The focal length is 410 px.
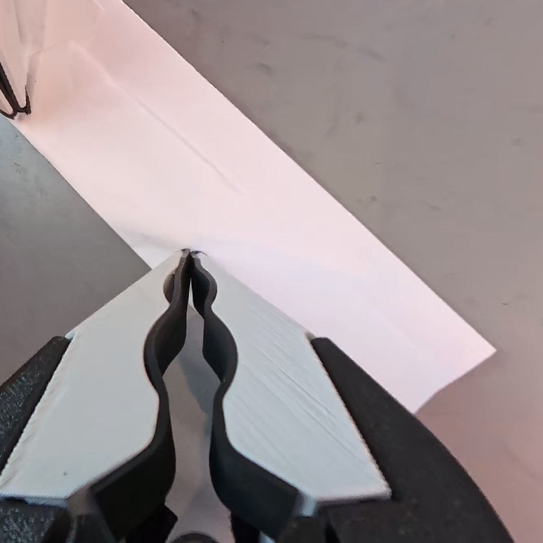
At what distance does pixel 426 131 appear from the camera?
0.14 m

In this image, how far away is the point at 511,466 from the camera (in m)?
0.14

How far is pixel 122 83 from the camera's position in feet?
0.51

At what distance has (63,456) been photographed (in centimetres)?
6.2

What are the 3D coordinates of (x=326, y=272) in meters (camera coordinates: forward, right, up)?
(0.143, 0.016, -0.001)

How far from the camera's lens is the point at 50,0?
158 millimetres

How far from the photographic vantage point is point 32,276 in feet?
0.54

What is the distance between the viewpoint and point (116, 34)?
0.15 metres

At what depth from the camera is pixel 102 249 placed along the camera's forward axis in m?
0.16

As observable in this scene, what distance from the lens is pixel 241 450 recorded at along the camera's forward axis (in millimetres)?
69
